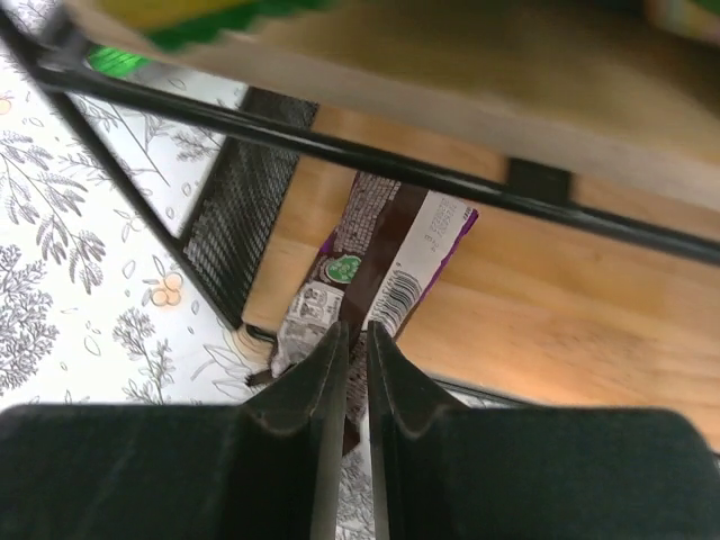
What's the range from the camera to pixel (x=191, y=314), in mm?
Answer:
207 mm.
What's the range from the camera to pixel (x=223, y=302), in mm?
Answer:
165 mm.
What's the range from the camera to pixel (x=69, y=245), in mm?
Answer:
214 mm.
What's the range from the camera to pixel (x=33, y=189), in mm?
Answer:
222 mm.
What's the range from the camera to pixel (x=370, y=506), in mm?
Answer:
186 mm.
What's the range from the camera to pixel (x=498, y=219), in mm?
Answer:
218 mm.
